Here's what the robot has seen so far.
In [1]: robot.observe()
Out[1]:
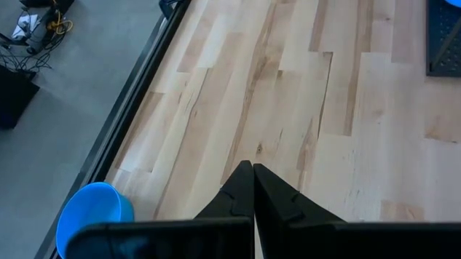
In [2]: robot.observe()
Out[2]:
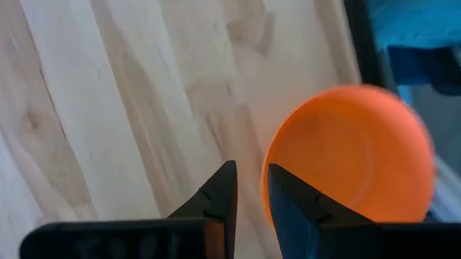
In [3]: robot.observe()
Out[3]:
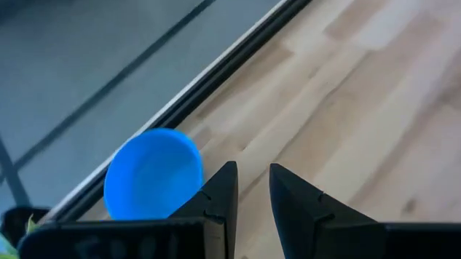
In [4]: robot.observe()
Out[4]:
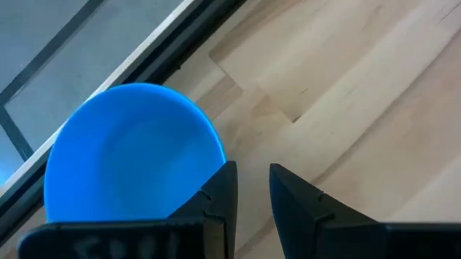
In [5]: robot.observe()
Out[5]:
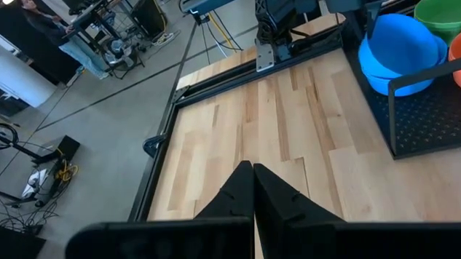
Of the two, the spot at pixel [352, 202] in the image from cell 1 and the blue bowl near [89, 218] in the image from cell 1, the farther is the blue bowl near [89, 218] in the image from cell 1.
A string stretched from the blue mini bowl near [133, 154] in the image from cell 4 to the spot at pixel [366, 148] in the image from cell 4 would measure 7 inches.
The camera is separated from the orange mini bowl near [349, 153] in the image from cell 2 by 8 inches.
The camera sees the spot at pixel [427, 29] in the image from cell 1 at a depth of 15 inches.
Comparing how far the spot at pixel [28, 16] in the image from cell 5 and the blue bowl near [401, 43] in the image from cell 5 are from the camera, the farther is the spot at pixel [28, 16] in the image from cell 5.
